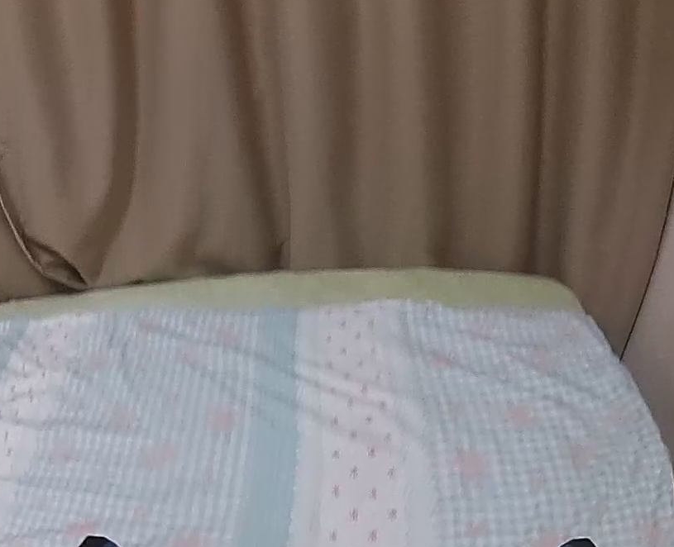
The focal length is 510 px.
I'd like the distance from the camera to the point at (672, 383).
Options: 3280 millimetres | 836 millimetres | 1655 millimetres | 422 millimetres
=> 836 millimetres
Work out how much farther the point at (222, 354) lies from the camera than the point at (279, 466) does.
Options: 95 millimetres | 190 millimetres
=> 190 millimetres
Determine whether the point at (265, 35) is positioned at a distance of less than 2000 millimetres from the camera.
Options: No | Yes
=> Yes
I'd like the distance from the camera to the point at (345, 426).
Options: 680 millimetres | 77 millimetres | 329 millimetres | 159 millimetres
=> 680 millimetres
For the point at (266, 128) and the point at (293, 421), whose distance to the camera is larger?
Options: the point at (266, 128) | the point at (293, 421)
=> the point at (266, 128)
